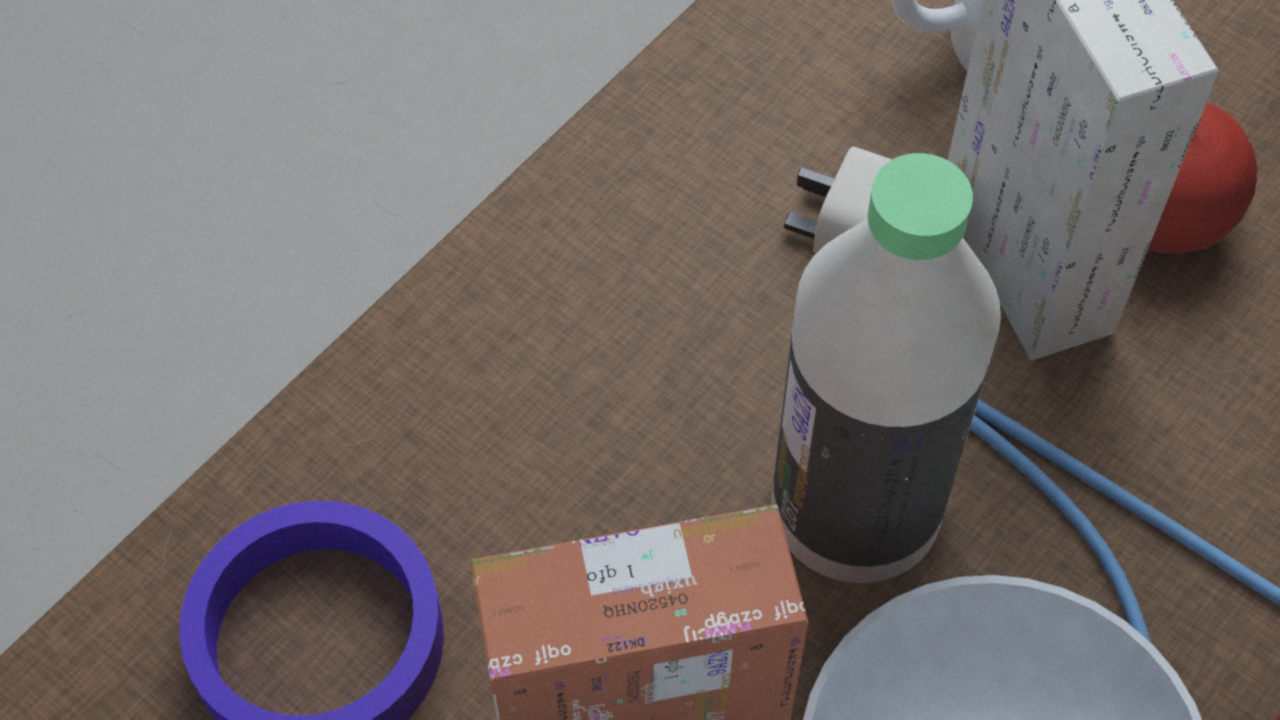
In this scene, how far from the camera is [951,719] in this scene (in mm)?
706

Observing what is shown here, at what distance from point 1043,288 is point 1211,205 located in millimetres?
81

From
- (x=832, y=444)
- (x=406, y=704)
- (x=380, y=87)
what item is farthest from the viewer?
(x=380, y=87)

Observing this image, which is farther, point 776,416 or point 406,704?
point 776,416

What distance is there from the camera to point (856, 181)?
2.600ft

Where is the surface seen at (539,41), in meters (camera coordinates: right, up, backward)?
(-0.108, 0.342, -2.083)

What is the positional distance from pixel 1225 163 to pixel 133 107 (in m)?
1.494

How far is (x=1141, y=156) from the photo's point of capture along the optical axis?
0.679 m

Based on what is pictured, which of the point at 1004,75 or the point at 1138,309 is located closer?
the point at 1004,75

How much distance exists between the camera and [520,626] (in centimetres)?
55.4

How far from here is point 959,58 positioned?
86.7cm

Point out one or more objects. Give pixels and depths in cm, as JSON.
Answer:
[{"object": "box", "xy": [1074, 153], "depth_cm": 68.7}]

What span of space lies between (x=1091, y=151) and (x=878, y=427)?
12.9 cm

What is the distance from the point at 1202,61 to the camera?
650 mm

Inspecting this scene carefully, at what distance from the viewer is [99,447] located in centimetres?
183.3

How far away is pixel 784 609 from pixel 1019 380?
10.26 inches

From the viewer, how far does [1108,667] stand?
69.4 centimetres

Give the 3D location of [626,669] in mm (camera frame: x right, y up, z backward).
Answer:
(-4, -89, -558)
